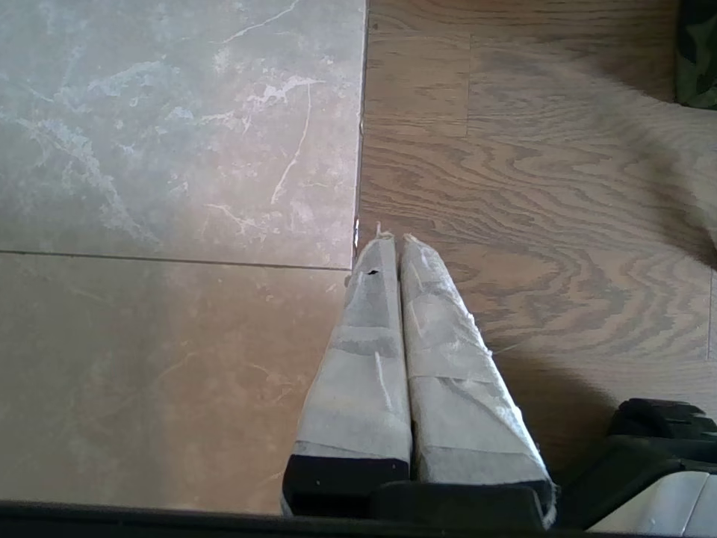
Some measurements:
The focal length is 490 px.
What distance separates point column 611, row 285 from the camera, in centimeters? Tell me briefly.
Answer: From where the picture was taken, point column 611, row 285 is about 59.1 cm away.
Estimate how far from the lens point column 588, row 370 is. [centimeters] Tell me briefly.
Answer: The camera is separated from point column 588, row 370 by 59.0 cm.
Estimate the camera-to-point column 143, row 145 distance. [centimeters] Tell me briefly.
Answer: The distance from the camera to point column 143, row 145 is 59.2 cm.
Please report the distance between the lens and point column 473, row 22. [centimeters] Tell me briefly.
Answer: In camera coordinates, point column 473, row 22 has a depth of 59.8 cm.
